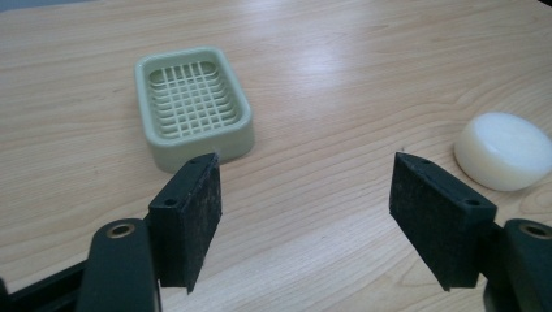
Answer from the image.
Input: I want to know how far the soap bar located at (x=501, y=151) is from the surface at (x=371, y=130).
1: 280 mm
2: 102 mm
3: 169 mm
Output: 2
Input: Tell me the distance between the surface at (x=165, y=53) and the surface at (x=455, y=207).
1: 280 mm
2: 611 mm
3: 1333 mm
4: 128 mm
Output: 1
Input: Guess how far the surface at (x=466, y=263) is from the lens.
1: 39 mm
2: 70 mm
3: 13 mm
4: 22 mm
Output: 2
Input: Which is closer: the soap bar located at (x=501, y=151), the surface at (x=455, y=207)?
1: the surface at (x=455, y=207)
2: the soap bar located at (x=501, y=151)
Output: 1
